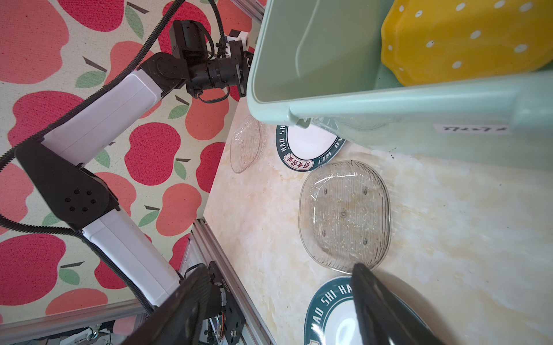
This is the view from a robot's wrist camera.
Operator: Is the claim 'the yellow dotted plate near x=464, y=39 is not on the left side of the photo' correct?
Robot: yes
Operator: If someone blew on the mint-green plastic bin near x=389, y=98 from the side facing away from the middle of the photo, which way would it drift in the image, right or left?
Robot: left
